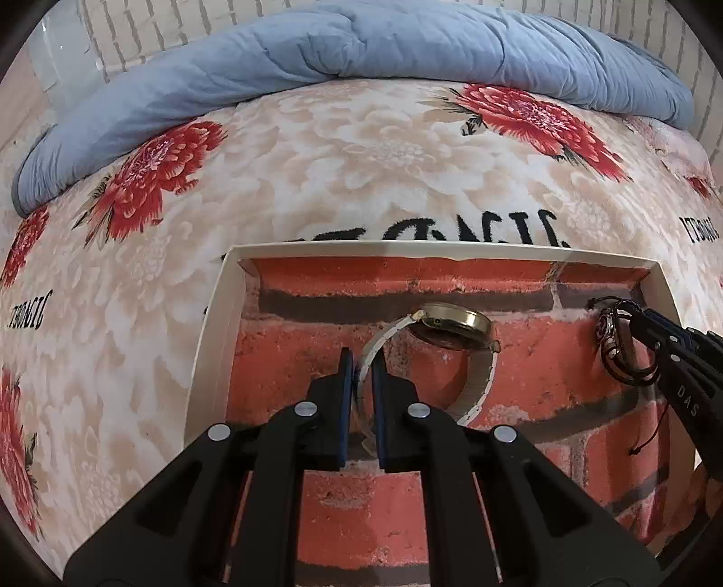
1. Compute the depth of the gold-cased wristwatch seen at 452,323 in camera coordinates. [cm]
11.5 centimeters
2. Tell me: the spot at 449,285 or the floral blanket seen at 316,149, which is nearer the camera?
The spot at 449,285
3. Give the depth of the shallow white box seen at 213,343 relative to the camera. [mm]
130 millimeters
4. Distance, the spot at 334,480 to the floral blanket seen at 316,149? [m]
0.273 meters
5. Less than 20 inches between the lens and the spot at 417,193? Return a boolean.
True
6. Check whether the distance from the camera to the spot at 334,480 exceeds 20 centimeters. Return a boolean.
False
